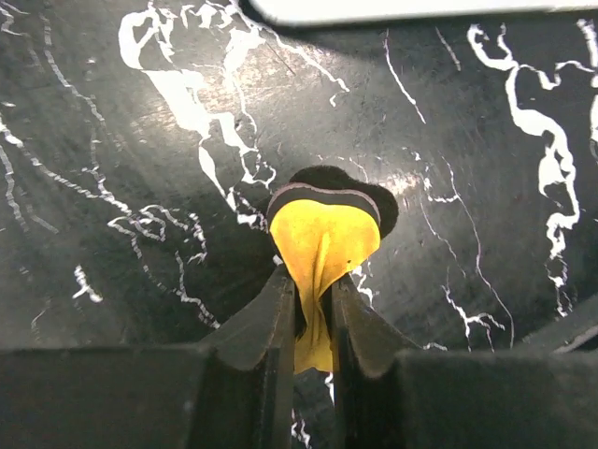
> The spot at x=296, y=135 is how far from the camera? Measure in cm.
17.2 cm
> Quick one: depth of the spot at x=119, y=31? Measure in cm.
15.4 cm
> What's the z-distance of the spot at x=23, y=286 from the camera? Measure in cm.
16.0 cm
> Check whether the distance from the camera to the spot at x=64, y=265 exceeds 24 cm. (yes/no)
no
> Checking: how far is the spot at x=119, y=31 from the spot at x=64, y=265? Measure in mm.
92 mm
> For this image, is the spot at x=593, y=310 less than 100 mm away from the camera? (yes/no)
no
